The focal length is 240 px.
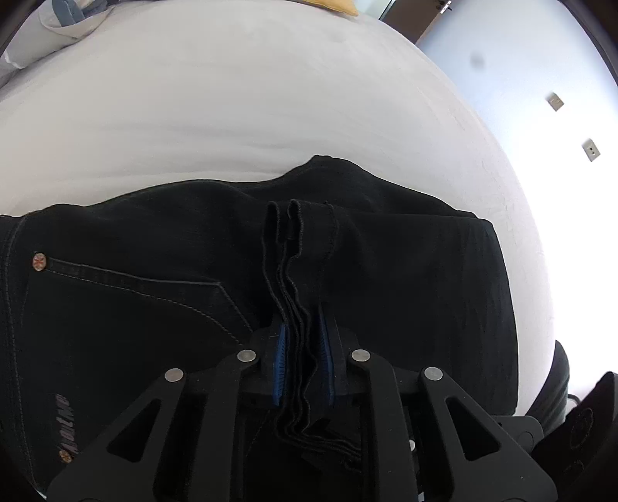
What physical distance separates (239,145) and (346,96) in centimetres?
15.1

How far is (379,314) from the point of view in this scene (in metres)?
0.14

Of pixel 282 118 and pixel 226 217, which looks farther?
pixel 282 118

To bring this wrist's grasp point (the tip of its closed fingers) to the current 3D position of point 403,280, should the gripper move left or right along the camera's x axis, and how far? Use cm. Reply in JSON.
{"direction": "right", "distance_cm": 6.7}

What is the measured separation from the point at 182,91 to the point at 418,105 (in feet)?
1.10

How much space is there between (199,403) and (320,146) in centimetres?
19.9

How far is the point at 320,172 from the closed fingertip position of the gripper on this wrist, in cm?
9.9

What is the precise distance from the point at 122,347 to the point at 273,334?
0.259 ft

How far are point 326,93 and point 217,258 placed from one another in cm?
21.4

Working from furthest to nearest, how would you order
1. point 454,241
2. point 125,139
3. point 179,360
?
point 454,241
point 125,139
point 179,360

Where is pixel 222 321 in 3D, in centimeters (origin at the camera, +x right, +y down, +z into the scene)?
(-3.9, 3.3, 10.7)

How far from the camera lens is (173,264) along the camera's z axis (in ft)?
0.35

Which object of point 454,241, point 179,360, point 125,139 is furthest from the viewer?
point 454,241

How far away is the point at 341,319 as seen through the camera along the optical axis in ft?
0.42

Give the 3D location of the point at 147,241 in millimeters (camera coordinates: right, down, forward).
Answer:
(-81, -5, 104)

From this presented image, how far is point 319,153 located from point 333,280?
114 mm

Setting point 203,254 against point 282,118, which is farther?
point 282,118

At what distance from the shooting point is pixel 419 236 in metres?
0.17

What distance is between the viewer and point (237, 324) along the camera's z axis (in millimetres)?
109

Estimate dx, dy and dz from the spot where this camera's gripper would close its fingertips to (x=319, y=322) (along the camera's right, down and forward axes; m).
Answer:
(0.007, -0.002, -0.022)

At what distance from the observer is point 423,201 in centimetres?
19.5

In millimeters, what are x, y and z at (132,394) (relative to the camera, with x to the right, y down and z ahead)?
(-86, 72, 80)

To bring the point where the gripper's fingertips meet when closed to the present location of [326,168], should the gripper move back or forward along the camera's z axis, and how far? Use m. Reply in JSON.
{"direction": "forward", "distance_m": 0.039}

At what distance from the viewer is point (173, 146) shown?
0.15m

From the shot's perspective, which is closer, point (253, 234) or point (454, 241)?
point (253, 234)

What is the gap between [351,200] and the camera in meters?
0.17

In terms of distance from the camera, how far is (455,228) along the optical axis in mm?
191
